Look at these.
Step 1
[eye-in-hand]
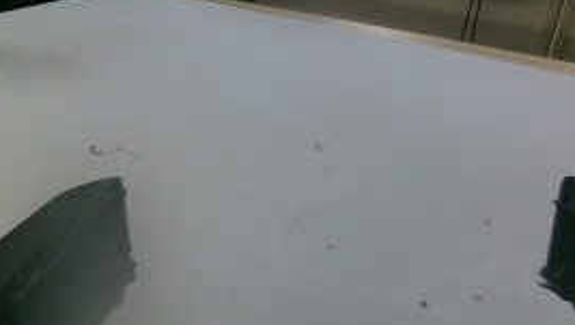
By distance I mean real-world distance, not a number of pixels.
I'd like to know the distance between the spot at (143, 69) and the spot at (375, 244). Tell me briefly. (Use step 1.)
Estimated: 264 mm.
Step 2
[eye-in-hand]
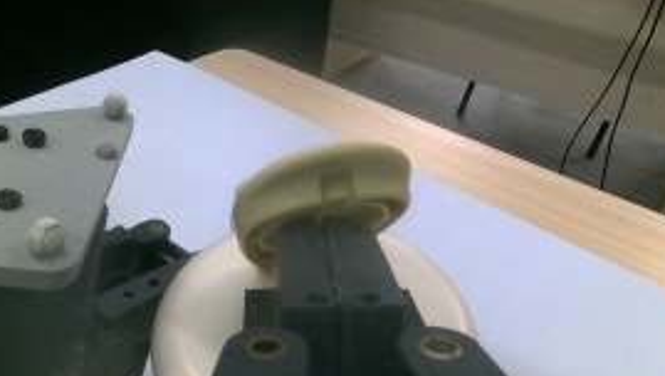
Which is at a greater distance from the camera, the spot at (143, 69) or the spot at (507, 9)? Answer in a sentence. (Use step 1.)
That's the spot at (507, 9).
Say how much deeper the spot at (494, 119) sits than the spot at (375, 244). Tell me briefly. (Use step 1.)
Around 101 mm deeper.
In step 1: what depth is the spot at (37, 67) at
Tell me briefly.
Looks like 389 mm.
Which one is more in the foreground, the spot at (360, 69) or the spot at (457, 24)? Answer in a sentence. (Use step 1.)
I'd say the spot at (360, 69).
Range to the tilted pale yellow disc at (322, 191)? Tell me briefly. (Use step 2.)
99 mm from the camera.
